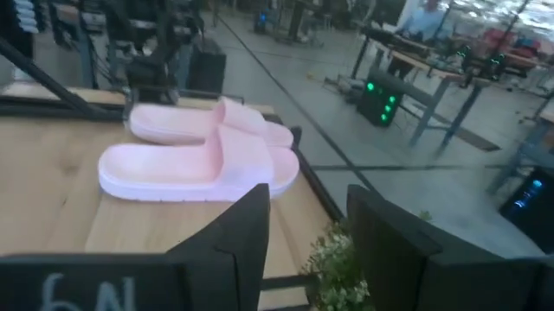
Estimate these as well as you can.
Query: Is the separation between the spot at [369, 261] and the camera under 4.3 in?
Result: yes
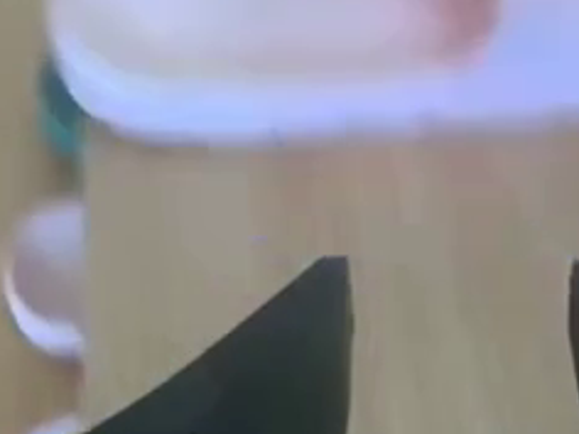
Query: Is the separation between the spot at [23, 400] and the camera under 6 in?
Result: no
